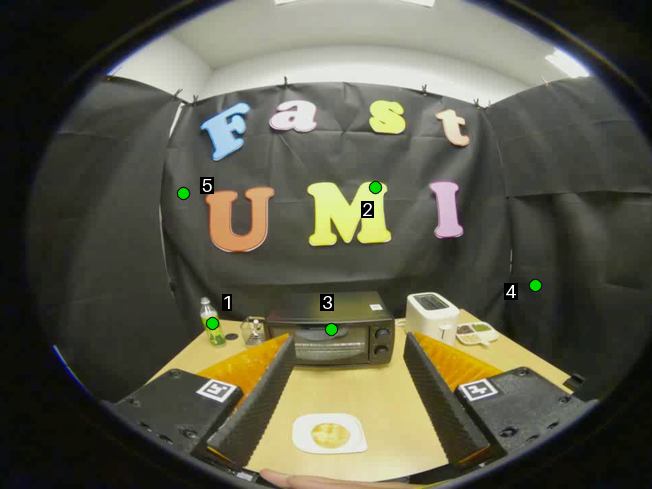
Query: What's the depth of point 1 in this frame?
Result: 24.3 inches
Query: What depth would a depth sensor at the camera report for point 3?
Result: 19.2 inches
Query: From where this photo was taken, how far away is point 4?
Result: 27.7 inches
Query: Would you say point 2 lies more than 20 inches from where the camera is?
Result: Yes
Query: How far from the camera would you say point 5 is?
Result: 35.3 inches
